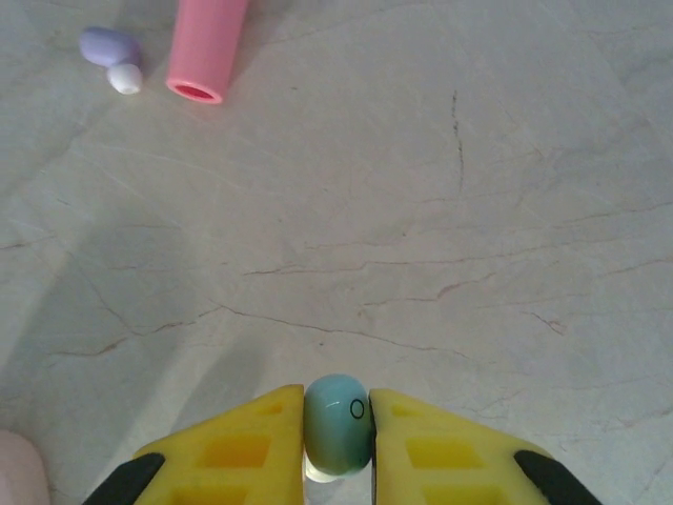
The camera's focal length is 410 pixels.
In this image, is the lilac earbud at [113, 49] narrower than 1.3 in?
yes

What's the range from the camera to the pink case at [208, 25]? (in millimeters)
Its depth is about 153 mm.

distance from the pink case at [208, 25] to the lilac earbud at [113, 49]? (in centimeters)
About 4 cm, straight-line.

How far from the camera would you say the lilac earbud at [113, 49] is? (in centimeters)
The lilac earbud at [113, 49] sits about 16 cm away.

